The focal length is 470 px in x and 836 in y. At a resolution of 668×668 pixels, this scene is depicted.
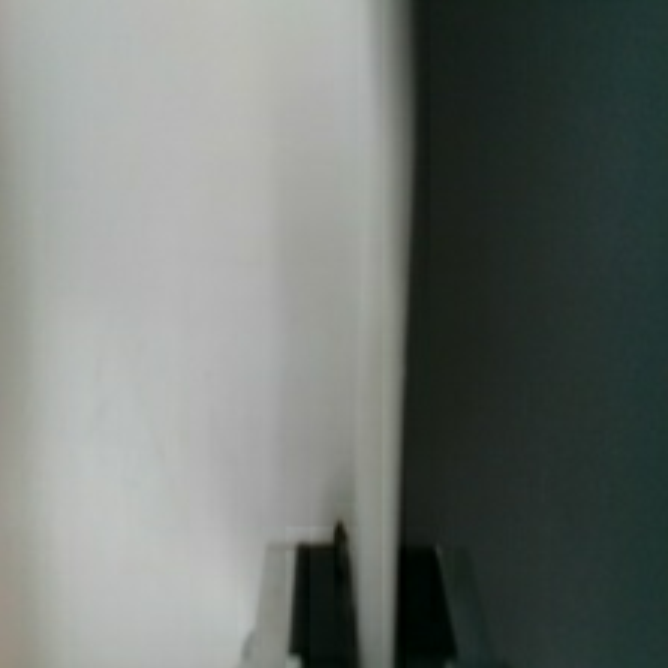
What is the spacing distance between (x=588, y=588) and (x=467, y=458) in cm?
5.9

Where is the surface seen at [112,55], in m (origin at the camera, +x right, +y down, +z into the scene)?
(-0.065, -0.046, 0.140)

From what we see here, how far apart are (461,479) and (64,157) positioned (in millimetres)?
153

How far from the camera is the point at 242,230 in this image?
14.1 centimetres

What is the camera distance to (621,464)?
0.612ft

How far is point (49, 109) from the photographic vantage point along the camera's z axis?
142 mm

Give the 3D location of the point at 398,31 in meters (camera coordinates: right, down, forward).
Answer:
(0.021, -0.055, 0.155)

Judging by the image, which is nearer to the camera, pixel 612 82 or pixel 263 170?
pixel 263 170

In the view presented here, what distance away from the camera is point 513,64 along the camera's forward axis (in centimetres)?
17.1

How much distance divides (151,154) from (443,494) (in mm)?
128

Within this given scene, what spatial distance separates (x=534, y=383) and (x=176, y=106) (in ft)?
0.459

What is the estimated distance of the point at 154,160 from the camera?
0.142 meters

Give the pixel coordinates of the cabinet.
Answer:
(179, 269)

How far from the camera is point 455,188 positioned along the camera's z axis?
0.176 meters

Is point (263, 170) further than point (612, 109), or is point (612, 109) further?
point (612, 109)

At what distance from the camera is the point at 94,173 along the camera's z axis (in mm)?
143

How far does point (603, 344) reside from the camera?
18.1 centimetres
